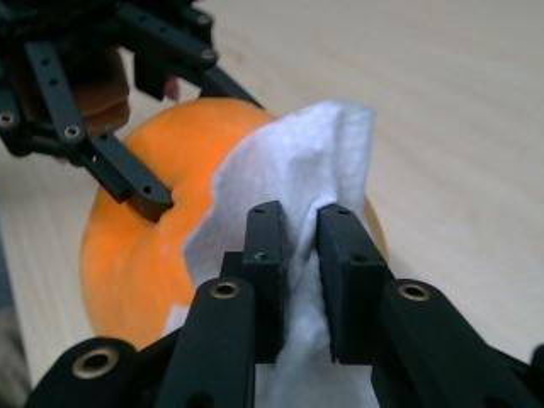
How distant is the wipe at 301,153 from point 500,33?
~13.0 inches

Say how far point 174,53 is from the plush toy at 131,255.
~3.9 inches

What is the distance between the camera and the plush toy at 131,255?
~5.0 inches

